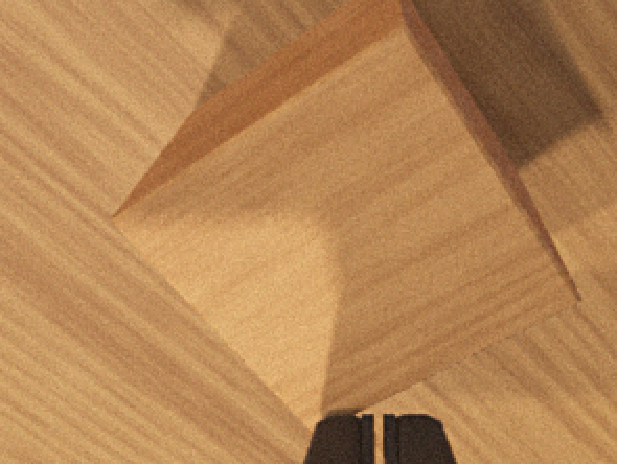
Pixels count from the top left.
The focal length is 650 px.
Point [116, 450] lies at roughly 16.3 centimetres from the camera.
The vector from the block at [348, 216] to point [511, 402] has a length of 8.9 centimetres.
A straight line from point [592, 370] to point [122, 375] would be 10.4 centimetres long.
